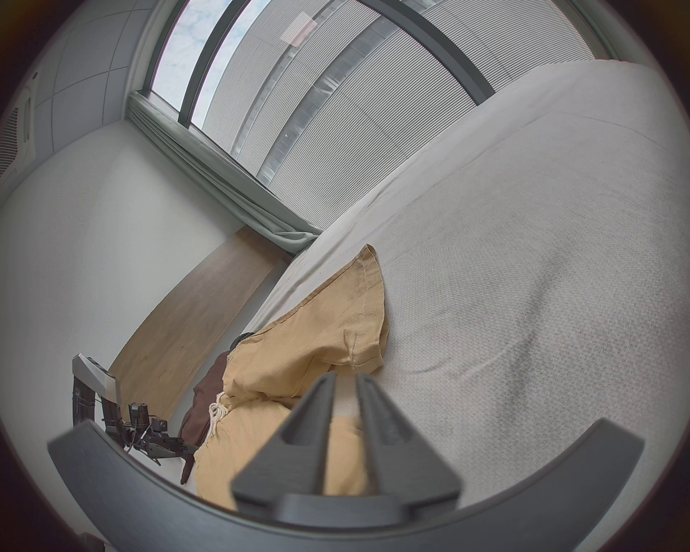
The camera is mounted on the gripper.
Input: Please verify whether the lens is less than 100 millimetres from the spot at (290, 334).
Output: no
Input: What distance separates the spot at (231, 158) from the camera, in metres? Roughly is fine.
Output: 1.10 metres
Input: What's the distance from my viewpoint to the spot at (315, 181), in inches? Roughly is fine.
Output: 43 inches
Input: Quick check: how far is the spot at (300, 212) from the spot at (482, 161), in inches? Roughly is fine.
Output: 47 inches
